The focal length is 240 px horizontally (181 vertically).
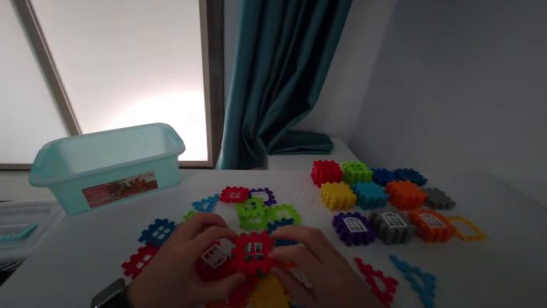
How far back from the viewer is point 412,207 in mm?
536

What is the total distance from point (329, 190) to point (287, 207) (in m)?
0.090

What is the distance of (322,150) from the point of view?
3.760 ft

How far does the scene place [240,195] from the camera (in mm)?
517

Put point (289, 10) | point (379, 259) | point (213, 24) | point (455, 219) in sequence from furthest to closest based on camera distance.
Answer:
1. point (213, 24)
2. point (289, 10)
3. point (455, 219)
4. point (379, 259)

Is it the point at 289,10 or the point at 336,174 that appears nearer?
the point at 336,174

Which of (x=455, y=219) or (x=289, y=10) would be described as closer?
(x=455, y=219)

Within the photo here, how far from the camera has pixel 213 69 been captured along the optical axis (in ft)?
3.143

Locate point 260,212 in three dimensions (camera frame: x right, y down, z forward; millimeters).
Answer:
(-27, 134, 488)

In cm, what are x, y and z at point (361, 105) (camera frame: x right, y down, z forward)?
(41.5, -30.6, 114.5)

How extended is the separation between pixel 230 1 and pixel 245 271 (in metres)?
0.993

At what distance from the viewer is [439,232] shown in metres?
0.479

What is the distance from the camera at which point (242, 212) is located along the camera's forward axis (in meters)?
0.480

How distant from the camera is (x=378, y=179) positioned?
58.3cm

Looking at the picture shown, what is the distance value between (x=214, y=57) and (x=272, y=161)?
662 millimetres

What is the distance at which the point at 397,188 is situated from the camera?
0.537 m

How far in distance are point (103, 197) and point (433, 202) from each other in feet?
2.057

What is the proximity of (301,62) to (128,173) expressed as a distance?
0.697 meters

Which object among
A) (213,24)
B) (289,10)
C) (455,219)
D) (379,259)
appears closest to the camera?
(379,259)

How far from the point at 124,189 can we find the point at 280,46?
735 millimetres

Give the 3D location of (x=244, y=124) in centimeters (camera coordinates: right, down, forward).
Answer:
(-13.0, -16.9, 104.3)

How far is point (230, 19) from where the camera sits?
76.6cm

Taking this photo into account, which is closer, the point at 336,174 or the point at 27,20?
the point at 336,174
